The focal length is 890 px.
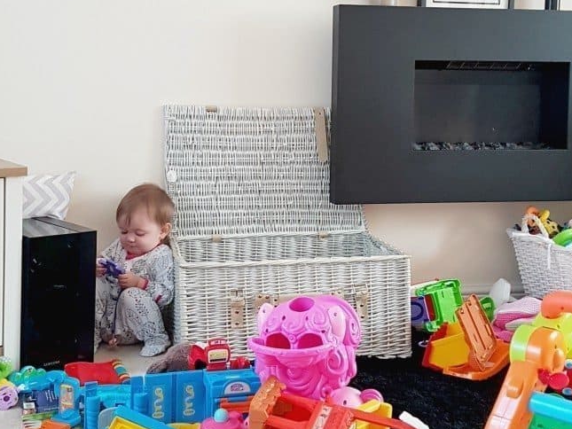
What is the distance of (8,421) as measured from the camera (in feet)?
6.30

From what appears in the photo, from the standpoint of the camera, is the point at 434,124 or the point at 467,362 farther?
the point at 434,124

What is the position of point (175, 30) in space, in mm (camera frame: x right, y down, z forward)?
(-335, -555, 2669)

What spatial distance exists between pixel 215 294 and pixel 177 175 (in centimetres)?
51

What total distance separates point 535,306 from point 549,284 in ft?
0.57

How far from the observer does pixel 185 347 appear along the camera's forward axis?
6.99 ft

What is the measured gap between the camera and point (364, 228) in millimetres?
2826

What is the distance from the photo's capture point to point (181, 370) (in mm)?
2083

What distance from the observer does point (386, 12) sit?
2.67 meters

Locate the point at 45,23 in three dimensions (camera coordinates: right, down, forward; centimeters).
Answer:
(-69, -55, 254)

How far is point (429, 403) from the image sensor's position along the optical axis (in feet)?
6.75

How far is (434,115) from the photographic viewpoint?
2870 millimetres

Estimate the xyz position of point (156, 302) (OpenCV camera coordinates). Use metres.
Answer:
(-0.36, 0.25, 2.48)

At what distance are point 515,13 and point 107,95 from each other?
1.28 m

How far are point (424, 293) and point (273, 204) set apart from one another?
1.81ft

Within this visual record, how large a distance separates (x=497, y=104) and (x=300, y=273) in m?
1.00

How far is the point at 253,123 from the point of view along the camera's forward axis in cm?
276

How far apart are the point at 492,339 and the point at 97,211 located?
1210mm

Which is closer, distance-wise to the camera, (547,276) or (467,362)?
(467,362)

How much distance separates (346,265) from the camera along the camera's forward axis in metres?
2.39
